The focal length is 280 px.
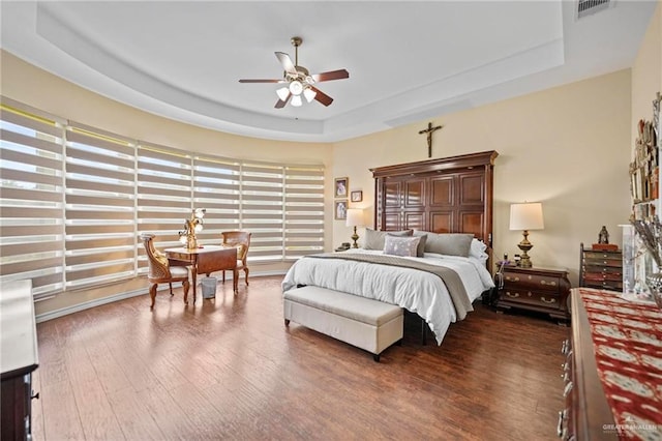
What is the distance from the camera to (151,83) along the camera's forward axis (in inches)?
155

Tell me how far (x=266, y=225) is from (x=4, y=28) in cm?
428

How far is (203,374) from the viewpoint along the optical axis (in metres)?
2.22

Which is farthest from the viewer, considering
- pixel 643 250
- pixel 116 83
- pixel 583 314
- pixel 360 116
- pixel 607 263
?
pixel 360 116

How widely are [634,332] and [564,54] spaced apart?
3231mm

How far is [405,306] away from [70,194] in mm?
4317

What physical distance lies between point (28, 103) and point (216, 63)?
2096 millimetres

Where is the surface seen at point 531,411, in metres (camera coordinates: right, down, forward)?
(1.29, 1.23, 1.80)

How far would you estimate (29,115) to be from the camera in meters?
3.13

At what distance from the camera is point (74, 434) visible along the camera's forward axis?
1603mm

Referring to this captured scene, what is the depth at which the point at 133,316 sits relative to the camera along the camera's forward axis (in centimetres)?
349

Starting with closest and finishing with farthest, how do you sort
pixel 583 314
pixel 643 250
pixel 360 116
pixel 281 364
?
pixel 583 314 < pixel 643 250 < pixel 281 364 < pixel 360 116

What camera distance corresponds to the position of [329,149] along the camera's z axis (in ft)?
20.9

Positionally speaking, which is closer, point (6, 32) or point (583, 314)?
point (583, 314)

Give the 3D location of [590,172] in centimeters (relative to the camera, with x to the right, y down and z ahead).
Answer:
(319, -59, 343)

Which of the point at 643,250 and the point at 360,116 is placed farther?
the point at 360,116

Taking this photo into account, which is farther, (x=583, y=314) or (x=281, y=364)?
(x=281, y=364)

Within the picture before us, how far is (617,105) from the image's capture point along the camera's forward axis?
3.27 metres

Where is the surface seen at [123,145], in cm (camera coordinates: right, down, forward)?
(-314, -114, 423)

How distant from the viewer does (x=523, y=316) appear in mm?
3510

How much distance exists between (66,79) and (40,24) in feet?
3.08

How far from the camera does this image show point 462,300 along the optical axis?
2824mm

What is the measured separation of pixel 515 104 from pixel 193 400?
503cm
